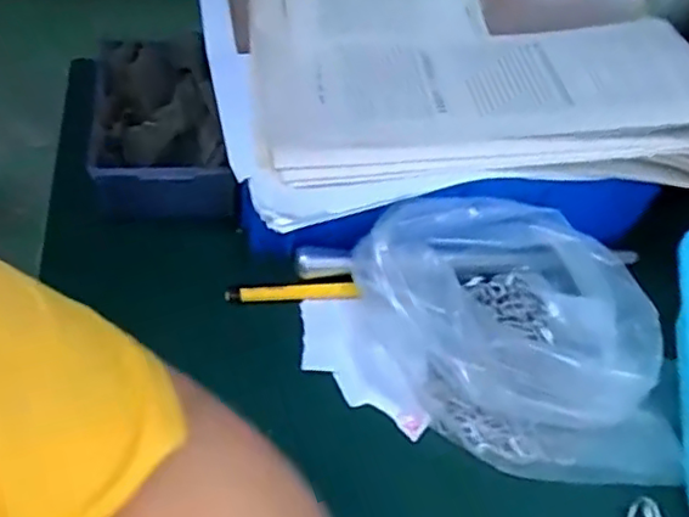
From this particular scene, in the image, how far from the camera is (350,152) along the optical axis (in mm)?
407

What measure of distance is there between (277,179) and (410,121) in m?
0.09

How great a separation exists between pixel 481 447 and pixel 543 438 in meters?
0.04

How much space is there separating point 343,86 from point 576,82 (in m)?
0.15

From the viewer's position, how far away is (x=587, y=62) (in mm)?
467

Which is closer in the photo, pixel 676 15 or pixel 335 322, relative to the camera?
pixel 335 322

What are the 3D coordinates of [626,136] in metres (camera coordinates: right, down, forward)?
(0.163, -0.071, 0.426)

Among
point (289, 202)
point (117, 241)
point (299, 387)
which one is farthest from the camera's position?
point (117, 241)

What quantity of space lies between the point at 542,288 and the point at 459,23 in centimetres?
18.6

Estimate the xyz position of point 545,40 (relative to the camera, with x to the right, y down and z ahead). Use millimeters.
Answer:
(134, -146, 485)

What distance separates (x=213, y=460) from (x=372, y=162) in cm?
19.5

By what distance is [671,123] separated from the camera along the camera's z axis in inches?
16.63

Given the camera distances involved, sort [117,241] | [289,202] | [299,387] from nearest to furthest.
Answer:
1. [289,202]
2. [299,387]
3. [117,241]

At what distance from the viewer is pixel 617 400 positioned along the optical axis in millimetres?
409

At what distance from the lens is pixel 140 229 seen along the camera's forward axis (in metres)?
0.49

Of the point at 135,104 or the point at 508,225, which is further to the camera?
the point at 135,104

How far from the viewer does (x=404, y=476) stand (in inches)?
16.56

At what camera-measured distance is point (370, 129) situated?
0.42 m

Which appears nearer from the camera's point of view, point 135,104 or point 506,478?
point 506,478

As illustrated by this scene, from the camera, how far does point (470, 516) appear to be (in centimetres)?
42.1

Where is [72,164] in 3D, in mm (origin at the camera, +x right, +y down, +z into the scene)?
(-176, -60, 458)

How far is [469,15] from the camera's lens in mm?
495

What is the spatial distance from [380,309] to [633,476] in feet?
0.56
